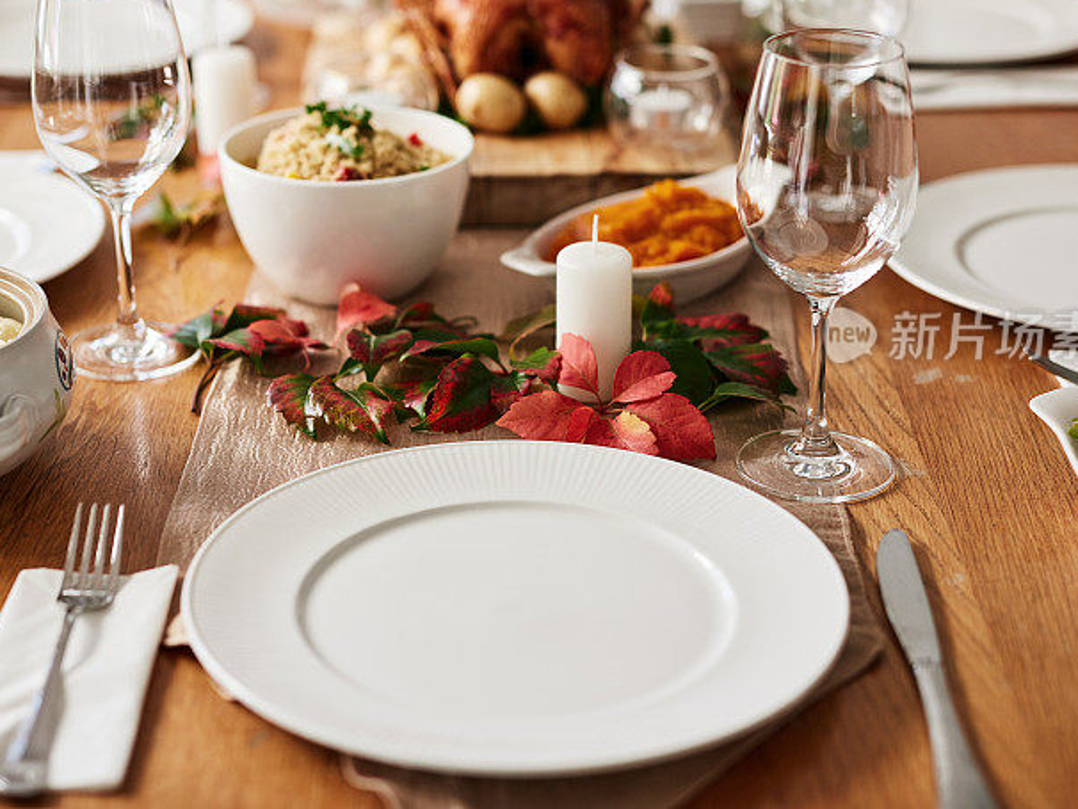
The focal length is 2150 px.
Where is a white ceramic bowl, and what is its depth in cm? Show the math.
Pixel: (347, 212)
Edges: (233, 221), (465, 200)
Span in the image = sqrt((465 - 233)**2 + (221 - 200)**2) = 233 px
Physical span ~ 13.5 cm
Distance = focal length * physical span / span in the image = 2150 * 13.5 / 233 = 124.6 cm
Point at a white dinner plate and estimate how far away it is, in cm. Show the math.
Pixel: (513, 607)
Edges: (182, 607), (844, 612)
Span in the image = sqrt((844 - 182)**2 + (612 - 607)**2) = 662 px
Physical span ~ 28.9 cm
Distance = focal length * physical span / span in the image = 2150 * 28.9 / 662 = 93.9 cm
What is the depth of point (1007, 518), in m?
1.04
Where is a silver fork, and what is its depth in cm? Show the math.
Pixel: (77, 600)
Edges: (13, 795), (109, 507)
Span in the image = sqrt((109 - 13)**2 + (795 - 507)**2) = 304 px
Physical span ~ 12.6 cm
Distance = focal length * physical span / span in the image = 2150 * 12.6 / 304 = 89.1 cm
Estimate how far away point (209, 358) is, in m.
1.19
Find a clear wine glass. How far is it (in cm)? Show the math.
Pixel: (826, 223)
Edges: (812, 500), (833, 31)
Span in the image = sqrt((833 - 812)**2 + (500 - 31)**2) = 469 px
Physical span ~ 22.0 cm
Distance = focal length * physical span / span in the image = 2150 * 22.0 / 469 = 100.9 cm
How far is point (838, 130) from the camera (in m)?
0.99
